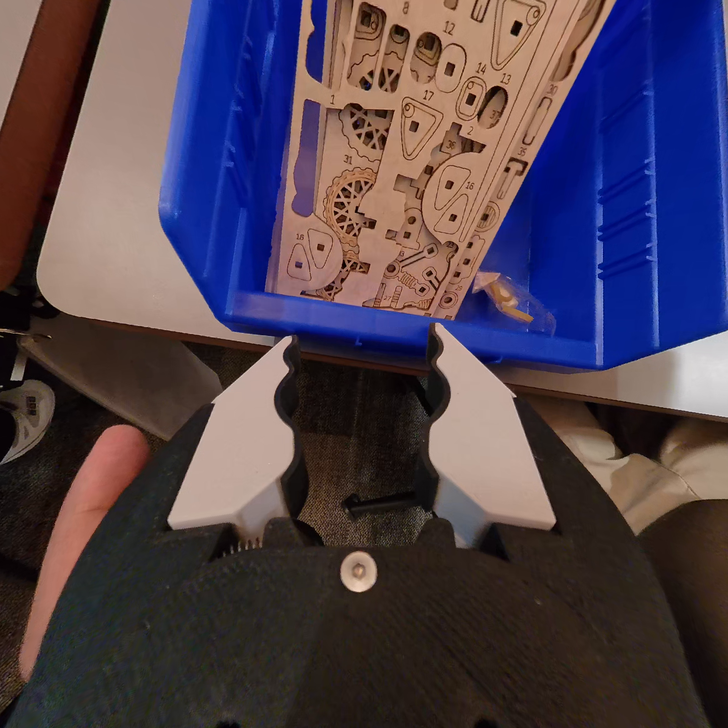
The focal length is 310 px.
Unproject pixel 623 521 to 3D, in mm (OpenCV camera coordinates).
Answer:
(52, 32, 62)

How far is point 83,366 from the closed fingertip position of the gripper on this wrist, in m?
0.276

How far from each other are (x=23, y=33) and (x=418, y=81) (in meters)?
0.222

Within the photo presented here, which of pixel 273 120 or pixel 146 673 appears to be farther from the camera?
pixel 273 120

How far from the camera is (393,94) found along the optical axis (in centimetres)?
12.2

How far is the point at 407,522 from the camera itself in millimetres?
901

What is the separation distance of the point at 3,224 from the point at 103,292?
6.5 cm

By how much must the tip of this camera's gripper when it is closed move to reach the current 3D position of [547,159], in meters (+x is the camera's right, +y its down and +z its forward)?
(0.132, -0.133, 0.067)

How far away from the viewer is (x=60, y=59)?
0.594ft

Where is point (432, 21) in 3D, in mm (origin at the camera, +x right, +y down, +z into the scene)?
(24, -122, 108)

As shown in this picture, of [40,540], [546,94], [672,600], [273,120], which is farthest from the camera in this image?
[40,540]

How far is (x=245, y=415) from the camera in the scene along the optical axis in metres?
0.086

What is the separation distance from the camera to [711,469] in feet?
1.080

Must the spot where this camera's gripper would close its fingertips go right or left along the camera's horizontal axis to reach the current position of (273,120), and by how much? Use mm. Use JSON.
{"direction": "left", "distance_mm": 48}

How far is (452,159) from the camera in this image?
0.138 m

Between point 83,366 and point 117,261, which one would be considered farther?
point 83,366

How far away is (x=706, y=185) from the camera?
135mm

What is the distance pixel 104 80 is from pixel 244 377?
22.1 centimetres

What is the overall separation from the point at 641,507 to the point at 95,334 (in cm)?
55.9

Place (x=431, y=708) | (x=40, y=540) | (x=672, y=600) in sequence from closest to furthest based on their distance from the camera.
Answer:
(x=431, y=708) < (x=672, y=600) < (x=40, y=540)

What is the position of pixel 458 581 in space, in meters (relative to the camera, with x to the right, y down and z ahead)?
(0.015, 0.035, 0.049)

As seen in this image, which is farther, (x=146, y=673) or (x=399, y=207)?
(x=399, y=207)

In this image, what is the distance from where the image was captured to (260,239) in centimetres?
16.4

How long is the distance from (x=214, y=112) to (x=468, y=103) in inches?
3.83

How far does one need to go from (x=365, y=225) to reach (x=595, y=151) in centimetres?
15.2

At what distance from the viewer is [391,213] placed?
0.154m

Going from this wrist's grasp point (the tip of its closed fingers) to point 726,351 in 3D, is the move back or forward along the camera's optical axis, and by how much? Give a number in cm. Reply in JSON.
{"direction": "forward", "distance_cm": 10.8}
